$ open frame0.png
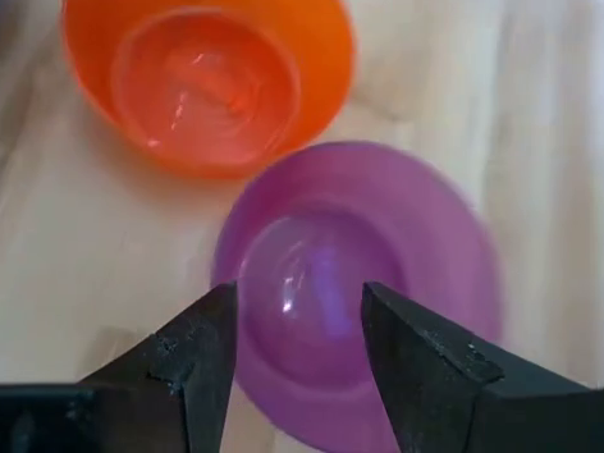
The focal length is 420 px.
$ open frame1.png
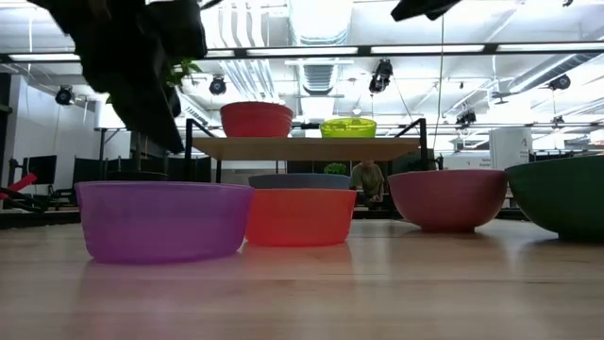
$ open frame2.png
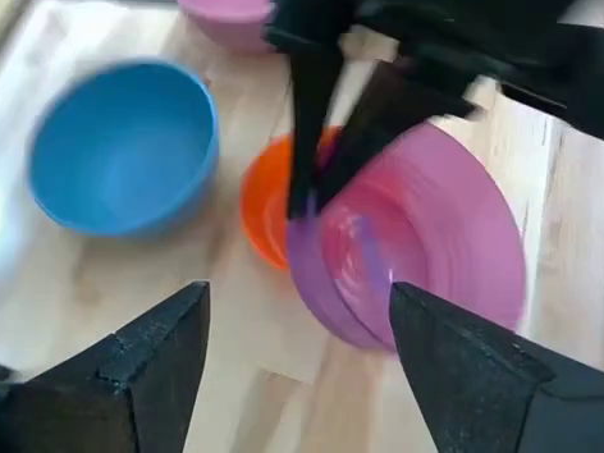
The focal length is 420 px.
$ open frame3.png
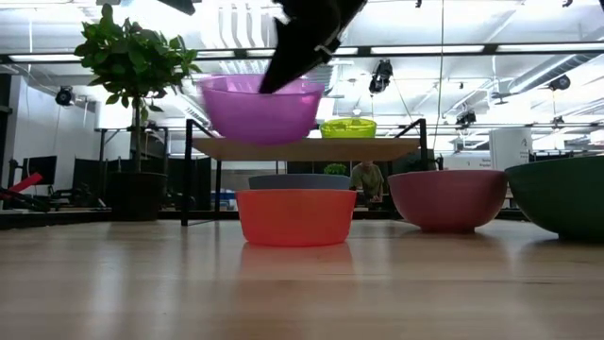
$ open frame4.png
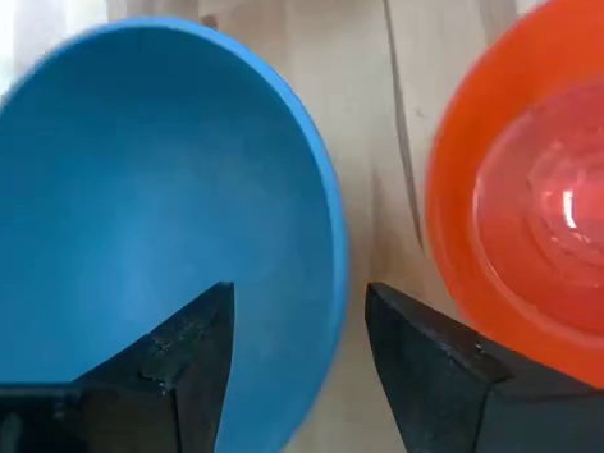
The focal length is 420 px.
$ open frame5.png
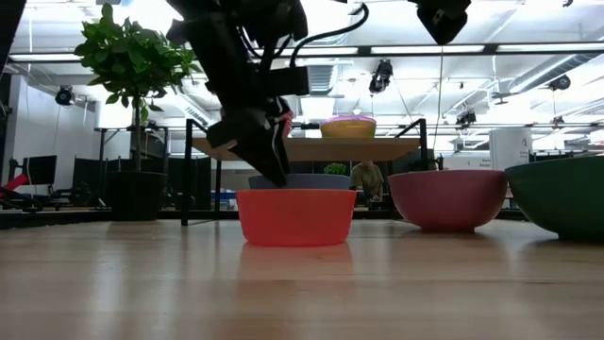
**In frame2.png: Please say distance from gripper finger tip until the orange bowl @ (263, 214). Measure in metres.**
0.227

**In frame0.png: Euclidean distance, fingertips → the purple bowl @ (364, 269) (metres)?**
0.087

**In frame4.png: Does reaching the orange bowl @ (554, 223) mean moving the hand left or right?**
right

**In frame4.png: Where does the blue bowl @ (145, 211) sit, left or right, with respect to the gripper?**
left

